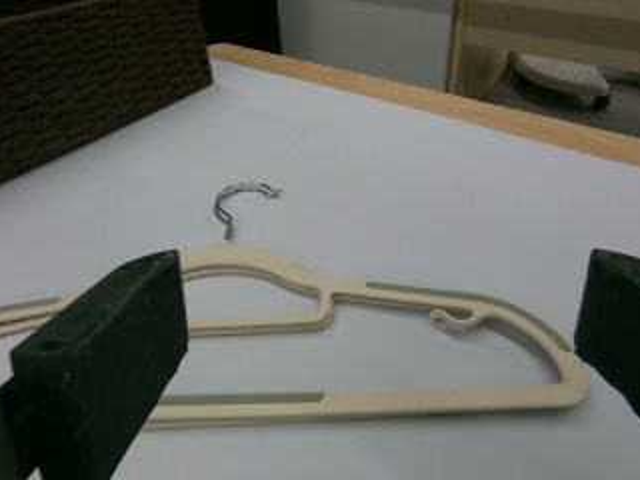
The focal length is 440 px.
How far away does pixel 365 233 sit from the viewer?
0.323 metres

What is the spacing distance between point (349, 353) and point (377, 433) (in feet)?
0.158

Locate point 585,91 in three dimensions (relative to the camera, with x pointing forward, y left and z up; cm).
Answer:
(160.1, -101.3, 56.9)

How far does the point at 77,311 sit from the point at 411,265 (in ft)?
0.807

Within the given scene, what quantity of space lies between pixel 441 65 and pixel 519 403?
57.42 inches

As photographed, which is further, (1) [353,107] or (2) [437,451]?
(1) [353,107]

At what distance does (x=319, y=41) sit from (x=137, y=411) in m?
1.770

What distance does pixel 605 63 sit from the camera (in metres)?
1.187

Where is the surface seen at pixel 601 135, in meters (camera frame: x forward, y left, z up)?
(0.433, -0.291, 0.109)

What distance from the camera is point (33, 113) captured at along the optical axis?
41.1cm

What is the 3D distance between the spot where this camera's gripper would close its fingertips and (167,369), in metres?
0.055

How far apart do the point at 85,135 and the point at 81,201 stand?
0.342 feet

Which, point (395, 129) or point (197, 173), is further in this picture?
point (395, 129)

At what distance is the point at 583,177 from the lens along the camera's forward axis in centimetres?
35.1

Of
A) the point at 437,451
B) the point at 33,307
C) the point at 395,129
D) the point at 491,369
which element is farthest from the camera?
the point at 395,129

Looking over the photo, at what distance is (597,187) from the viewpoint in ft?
1.111

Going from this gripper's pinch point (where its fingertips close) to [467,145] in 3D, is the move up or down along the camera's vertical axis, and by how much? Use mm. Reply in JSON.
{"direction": "up", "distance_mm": 96}

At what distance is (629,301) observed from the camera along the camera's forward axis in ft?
0.248

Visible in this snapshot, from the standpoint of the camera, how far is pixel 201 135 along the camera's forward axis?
45.8 centimetres

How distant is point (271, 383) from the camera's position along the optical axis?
0.238m

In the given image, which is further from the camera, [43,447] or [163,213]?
[163,213]

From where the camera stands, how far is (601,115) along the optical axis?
159.4 centimetres

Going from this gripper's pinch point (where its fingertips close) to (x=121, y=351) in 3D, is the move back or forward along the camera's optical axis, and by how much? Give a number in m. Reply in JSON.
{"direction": "back", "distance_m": 0.041}

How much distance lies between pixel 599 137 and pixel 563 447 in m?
0.352

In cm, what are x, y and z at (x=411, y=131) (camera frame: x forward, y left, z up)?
(43.1, -9.2, 10.9)

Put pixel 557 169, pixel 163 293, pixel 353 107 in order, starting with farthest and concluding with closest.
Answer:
pixel 353 107 > pixel 557 169 > pixel 163 293

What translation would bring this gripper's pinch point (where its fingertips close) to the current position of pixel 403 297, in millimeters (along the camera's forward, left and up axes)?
(157, -38, -29)
